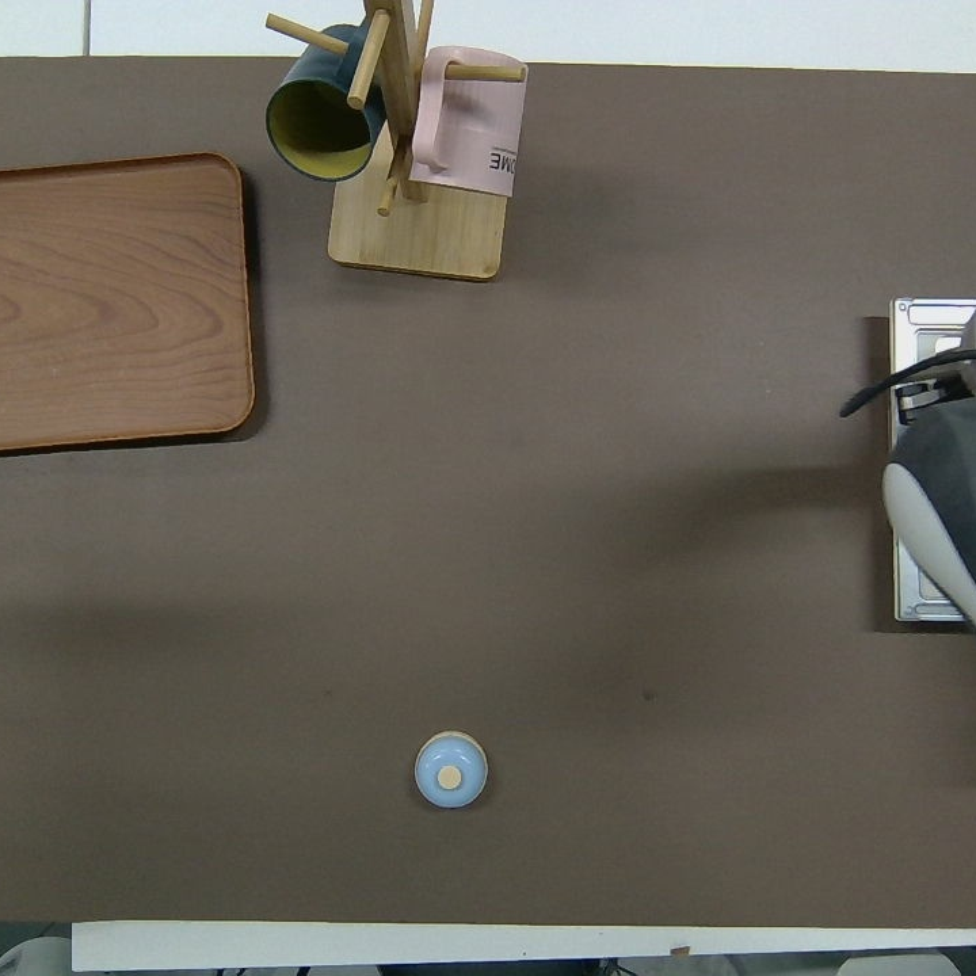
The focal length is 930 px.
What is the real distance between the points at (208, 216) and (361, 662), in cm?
44.0
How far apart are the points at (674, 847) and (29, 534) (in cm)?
64.4
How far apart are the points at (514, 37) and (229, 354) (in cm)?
40.7
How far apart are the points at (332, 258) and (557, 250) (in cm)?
21.2
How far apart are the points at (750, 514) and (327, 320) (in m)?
0.431
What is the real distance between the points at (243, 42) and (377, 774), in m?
0.697
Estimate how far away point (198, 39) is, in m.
0.887
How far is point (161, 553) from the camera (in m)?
0.846
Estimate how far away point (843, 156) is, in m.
0.884
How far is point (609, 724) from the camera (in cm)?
83.8
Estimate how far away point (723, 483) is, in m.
0.849
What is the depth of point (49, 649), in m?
0.835
